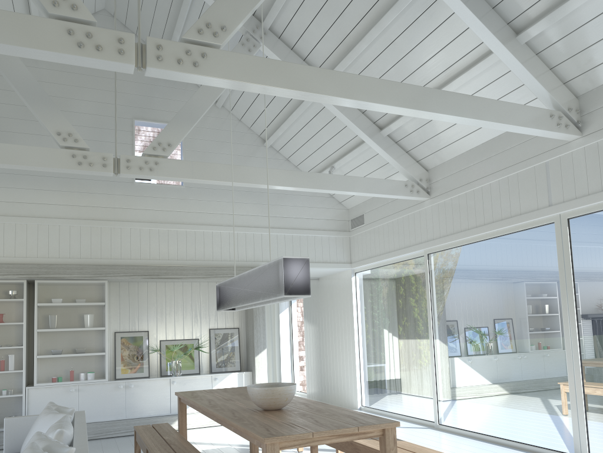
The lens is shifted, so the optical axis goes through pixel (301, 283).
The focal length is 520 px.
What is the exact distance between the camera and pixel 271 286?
3781 millimetres

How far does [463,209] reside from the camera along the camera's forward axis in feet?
21.1

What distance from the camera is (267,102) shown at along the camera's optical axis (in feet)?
25.2

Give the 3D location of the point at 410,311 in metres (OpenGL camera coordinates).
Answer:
(1.59, -0.40, -7.57)

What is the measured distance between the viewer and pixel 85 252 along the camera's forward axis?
7.40 meters

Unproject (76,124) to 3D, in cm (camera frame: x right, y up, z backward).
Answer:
(-325, 230, -752)

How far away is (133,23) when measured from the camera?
25.5ft

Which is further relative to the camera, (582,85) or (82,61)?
(582,85)

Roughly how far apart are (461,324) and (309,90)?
3843 mm

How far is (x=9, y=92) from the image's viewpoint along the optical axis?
721cm

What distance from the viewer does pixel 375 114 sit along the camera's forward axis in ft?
21.9

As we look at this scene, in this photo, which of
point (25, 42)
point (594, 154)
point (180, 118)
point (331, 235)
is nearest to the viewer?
point (25, 42)

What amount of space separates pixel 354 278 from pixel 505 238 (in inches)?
140

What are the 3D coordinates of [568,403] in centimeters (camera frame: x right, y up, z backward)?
(261, -117, -508)

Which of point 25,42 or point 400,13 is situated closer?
point 25,42

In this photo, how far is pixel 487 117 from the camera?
14.6ft

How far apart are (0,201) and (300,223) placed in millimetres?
4411

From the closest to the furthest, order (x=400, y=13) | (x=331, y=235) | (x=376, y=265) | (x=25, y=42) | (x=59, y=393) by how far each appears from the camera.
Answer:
(x=25, y=42)
(x=400, y=13)
(x=59, y=393)
(x=376, y=265)
(x=331, y=235)

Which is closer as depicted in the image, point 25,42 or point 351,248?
point 25,42

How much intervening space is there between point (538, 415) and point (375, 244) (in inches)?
148

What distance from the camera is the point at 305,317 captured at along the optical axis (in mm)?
10891

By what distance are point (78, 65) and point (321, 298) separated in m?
7.32

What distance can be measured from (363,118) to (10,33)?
14.8 feet
